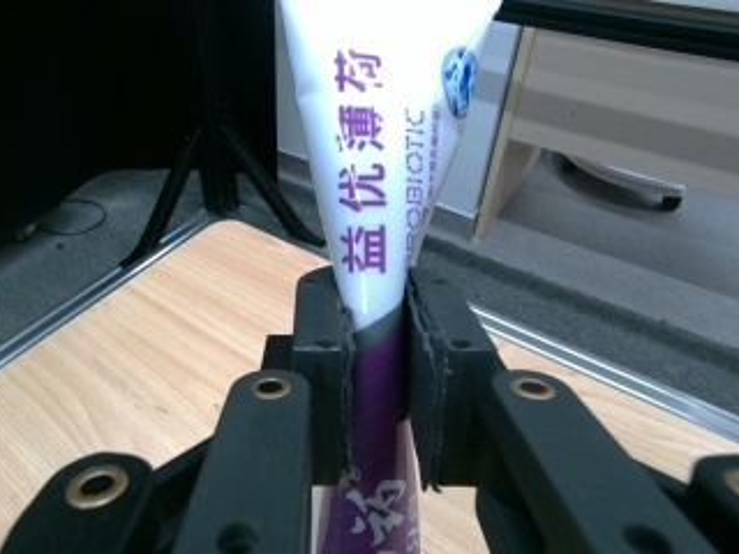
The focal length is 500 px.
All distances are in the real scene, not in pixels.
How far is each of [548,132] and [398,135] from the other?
1.303 metres

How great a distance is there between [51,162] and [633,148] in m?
1.507

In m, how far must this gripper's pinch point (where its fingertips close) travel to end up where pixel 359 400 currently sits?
0.025

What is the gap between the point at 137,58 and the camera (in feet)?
4.669

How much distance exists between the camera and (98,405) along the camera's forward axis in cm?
34.6

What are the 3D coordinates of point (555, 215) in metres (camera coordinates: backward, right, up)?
(-1.638, 0.583, 0.193)

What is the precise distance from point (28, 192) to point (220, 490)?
1.599 metres

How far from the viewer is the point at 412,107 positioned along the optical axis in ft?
0.276

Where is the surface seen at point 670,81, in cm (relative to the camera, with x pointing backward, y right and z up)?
(-109.9, 62.6, 40.8)

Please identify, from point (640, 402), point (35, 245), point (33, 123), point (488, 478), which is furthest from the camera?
point (35, 245)

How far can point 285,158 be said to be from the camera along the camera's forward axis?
1.696 meters

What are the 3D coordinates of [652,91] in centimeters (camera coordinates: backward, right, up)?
(-112.2, 60.1, 39.8)

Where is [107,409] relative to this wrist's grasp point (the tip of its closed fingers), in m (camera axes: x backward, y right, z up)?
(-0.232, -0.188, -0.087)

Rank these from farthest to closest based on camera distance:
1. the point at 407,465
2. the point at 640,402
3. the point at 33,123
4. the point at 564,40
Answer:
the point at 33,123 → the point at 564,40 → the point at 640,402 → the point at 407,465

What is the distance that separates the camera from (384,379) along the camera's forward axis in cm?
9.3

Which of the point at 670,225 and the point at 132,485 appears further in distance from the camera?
the point at 670,225

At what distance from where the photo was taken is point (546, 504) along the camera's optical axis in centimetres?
5.7

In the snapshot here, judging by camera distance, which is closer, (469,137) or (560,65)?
(560,65)

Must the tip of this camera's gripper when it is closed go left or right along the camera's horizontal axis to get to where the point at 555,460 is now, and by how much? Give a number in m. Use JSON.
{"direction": "right", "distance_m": 0.022}

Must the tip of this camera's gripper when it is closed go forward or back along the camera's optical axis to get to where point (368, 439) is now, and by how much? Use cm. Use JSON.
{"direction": "back", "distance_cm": 1.9}

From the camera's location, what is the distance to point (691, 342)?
126.9 cm

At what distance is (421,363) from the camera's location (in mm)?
86

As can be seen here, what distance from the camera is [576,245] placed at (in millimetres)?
1527

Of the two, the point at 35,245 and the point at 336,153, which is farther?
the point at 35,245

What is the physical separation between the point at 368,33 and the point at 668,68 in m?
1.243

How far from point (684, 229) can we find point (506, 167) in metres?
0.615

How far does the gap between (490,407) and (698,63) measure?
4.135 ft
